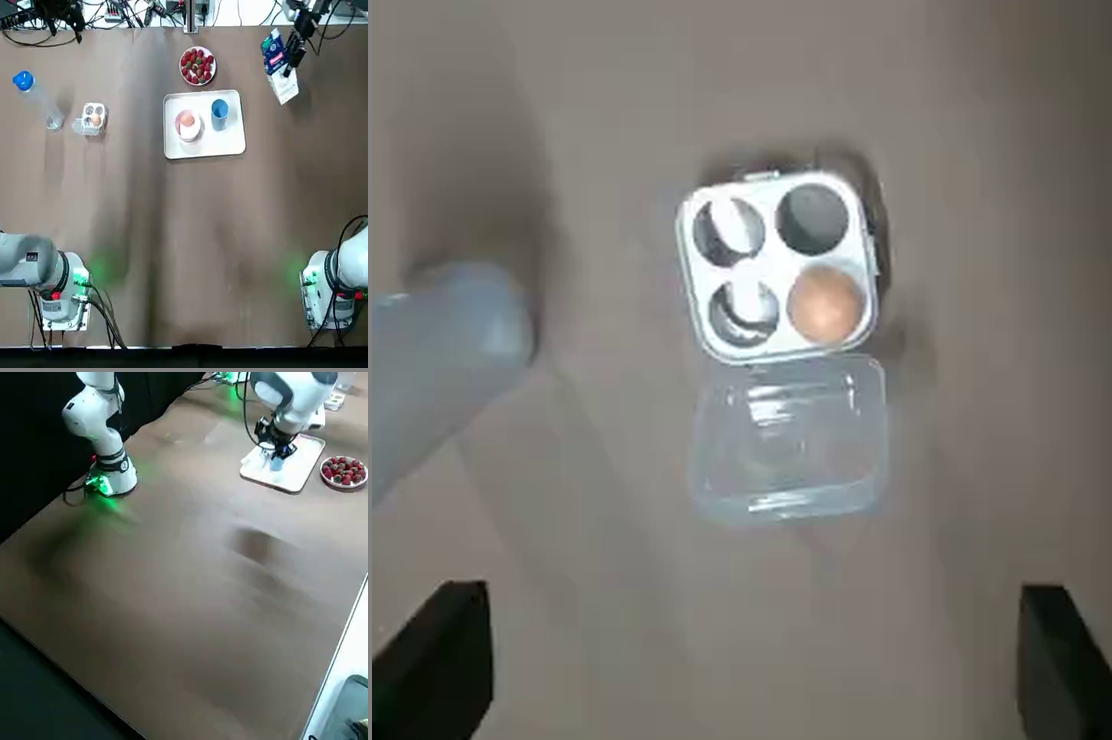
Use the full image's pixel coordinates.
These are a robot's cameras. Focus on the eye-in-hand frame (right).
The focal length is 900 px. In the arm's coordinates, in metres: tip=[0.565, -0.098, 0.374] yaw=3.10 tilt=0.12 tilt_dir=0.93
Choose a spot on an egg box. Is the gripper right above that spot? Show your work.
Egg box: pixel (775, 266)
Spot straight below the gripper: (848, 254)
Offset right in the picture ≈ -0.041 m
Offset up in the picture ≈ -0.008 m
Picture right, in the arm's axes = (cos(yaw), sin(yaw)) = (cos(3.10), sin(3.10)) = (-0.999, 0.042)
Picture up, in the arm's axes = (-sin(yaw), cos(yaw)) = (-0.042, -0.999)
Move = offset right · picture right + offset up · picture up = -0.041 · (-0.999, 0.042) + (-0.008) · (-0.042, -0.999) = (0.041, 0.006) m
Target = tip + move = (0.565, -0.098) + (0.041, 0.006) = (0.606, -0.092) m
Length of the move = √(0.041² + 0.006²) = 0.041 m
Lined up (within 0.02 m)? 0.041 ≥ 0.02, so no
